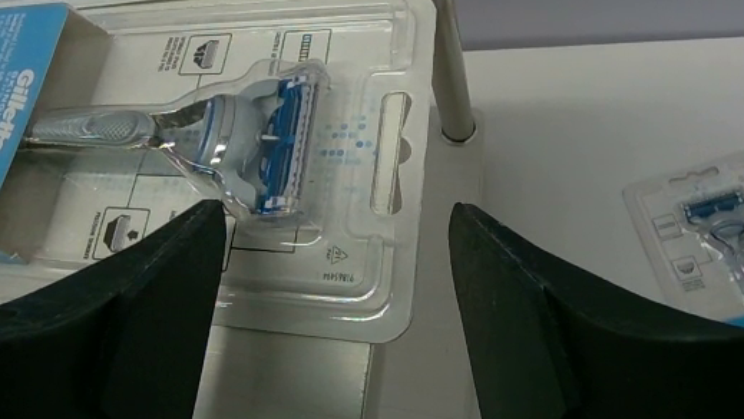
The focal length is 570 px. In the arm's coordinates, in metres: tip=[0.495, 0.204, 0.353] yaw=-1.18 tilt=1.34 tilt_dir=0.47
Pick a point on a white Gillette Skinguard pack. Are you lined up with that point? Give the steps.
White Gillette Skinguard pack: pixel (716, 223)
Where the gripper would land, going straight down: (327, 206)
Error right in the image ≈ 0.199 m
Error up in the image ≈ 0.081 m (measured parallel to the ground, though from here the point appears below the landing spot)
Image right, in the arm's axes = (cos(yaw), sin(yaw)) = (cos(-1.18), sin(-1.18)) = (0.381, -0.925)
Image up, in the arm's axes = (-sin(yaw), cos(yaw)) = (0.925, 0.381)
Move = error right × image right + error up × image up = 0.199 × (0.381, -0.925) + 0.081 × (0.925, 0.381) = (0.151, -0.153) m
Goal = tip + move = (0.495, 0.204) + (0.151, -0.153) = (0.646, 0.051) m
Length of the move = √(0.151² + (-0.153)²) = 0.215 m
Lined up (within 0.02 m)? 0.215 ≥ 0.02, so no
